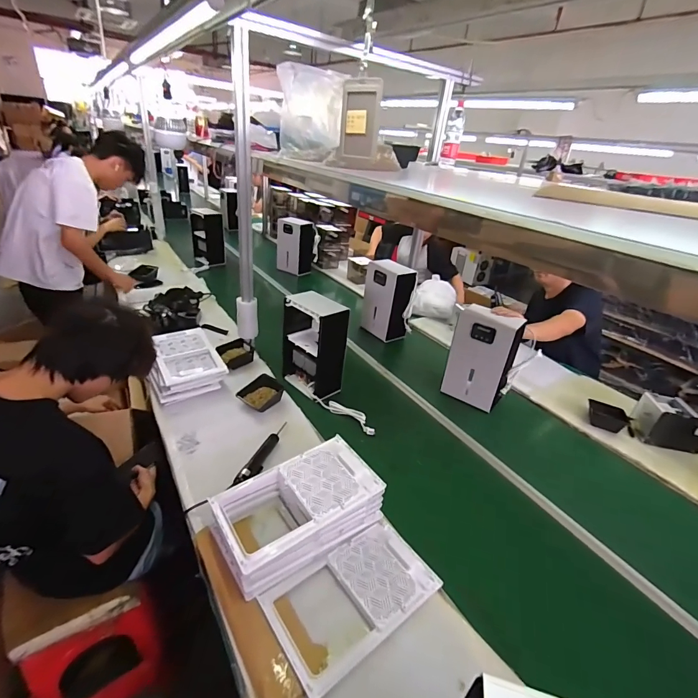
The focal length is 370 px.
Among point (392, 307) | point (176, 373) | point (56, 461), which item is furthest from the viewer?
point (392, 307)

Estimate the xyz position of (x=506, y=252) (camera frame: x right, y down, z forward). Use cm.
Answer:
(100.6, -61.9, 237.7)

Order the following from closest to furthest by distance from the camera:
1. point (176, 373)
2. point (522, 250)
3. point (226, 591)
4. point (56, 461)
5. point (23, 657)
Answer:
point (226, 591) → point (23, 657) → point (56, 461) → point (176, 373) → point (522, 250)

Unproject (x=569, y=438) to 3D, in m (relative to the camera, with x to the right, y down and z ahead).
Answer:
(0.856, 0.346, 1.440)

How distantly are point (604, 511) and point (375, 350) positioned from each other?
1.144 meters

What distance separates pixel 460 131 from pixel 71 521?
1875 mm

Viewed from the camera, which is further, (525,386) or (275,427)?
(525,386)

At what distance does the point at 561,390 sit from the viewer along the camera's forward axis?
1.786 m

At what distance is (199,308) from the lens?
6.334 ft

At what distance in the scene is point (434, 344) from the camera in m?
1.812

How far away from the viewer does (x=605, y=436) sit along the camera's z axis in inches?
54.54

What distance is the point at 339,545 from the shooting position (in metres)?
0.880

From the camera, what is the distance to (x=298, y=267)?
104.77 inches

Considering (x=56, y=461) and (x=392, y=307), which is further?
(x=392, y=307)

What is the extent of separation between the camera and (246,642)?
0.697m

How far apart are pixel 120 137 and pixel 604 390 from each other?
247.5 centimetres

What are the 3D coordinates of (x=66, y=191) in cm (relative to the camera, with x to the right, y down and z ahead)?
(-121.1, -67.6, 159.0)

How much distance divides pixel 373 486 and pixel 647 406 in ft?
3.656

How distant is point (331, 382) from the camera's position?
1383 millimetres

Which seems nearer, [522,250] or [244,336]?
[244,336]

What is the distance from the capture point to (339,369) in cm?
138.6

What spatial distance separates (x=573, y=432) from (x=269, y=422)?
44.66 inches

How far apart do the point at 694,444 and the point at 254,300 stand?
66.74 inches
